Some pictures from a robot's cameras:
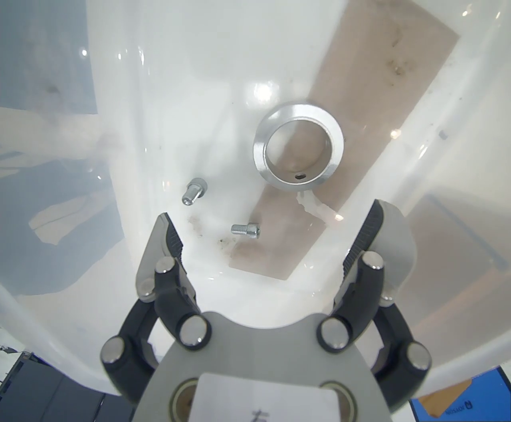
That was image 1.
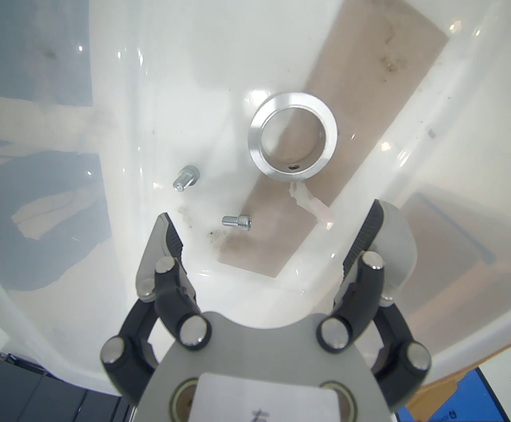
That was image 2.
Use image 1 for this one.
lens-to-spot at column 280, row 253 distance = 17.7 cm.
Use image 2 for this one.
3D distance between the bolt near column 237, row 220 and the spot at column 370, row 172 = 10.3 cm.
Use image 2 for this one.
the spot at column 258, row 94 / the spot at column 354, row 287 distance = 10.5 cm.
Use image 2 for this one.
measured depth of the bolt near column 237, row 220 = 14.9 cm.
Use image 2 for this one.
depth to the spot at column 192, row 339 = 5.4 cm.
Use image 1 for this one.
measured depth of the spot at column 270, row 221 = 15.4 cm.
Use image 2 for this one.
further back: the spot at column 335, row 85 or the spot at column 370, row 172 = The spot at column 370, row 172.
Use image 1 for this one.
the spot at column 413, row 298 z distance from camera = 13.1 cm.
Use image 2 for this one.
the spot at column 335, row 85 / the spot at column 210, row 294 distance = 22.7 cm.
